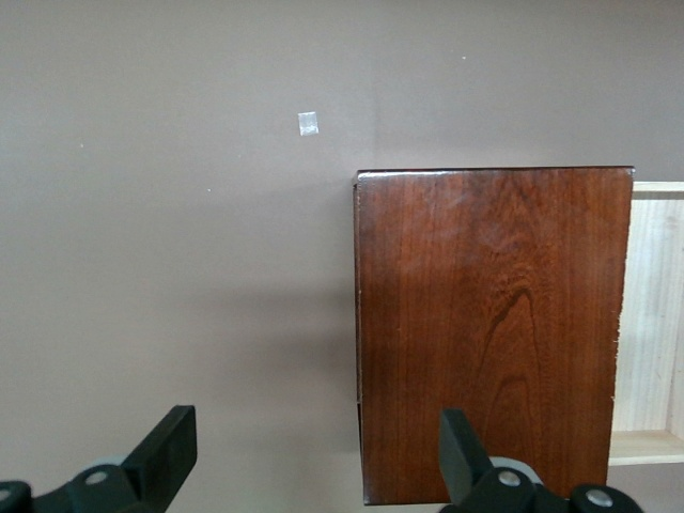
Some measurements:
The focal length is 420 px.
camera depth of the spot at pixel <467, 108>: 56.6 cm
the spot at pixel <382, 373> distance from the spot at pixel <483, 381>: 10.1 cm
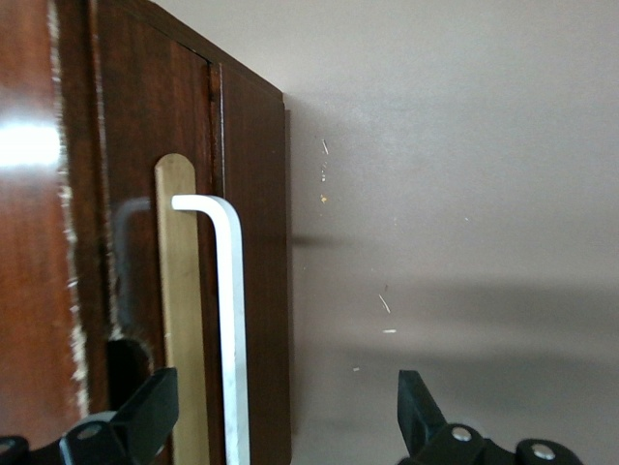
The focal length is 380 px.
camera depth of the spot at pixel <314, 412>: 34.6 cm
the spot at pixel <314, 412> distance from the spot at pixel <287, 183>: 21.1 cm
